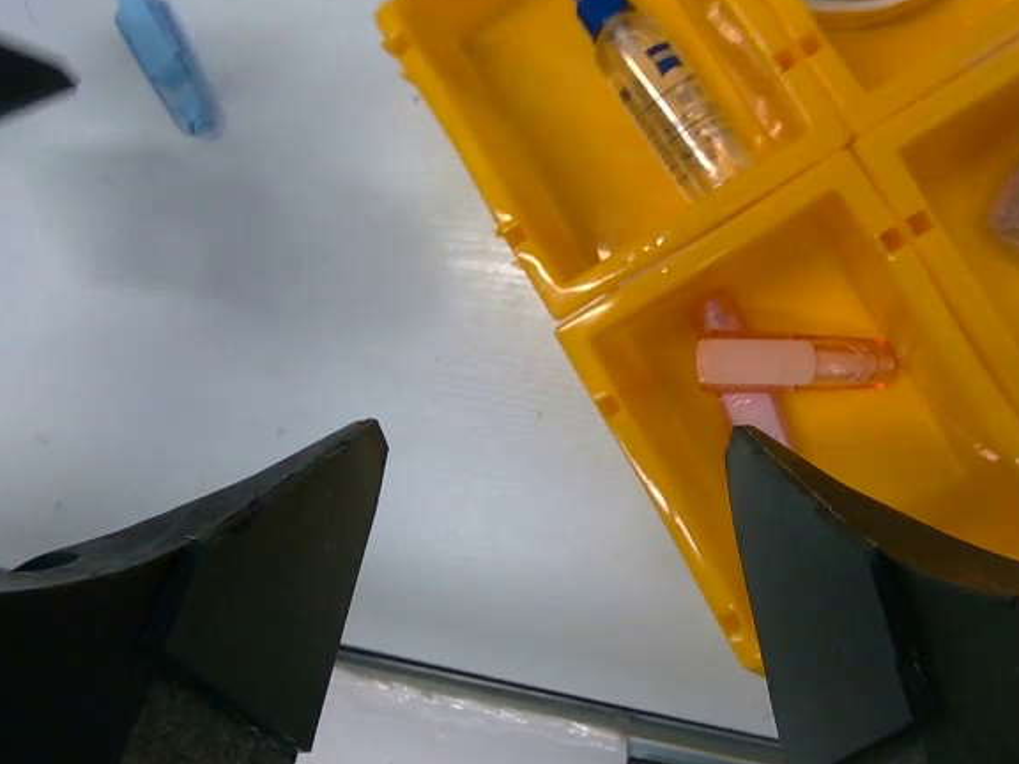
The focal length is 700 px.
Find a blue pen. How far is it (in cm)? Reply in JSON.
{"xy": [151, 32], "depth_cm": 36.3}
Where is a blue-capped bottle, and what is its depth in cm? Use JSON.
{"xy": [681, 121], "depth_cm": 28.4}
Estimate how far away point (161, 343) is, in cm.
38.6
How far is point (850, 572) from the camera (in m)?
0.081
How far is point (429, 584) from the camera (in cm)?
35.5
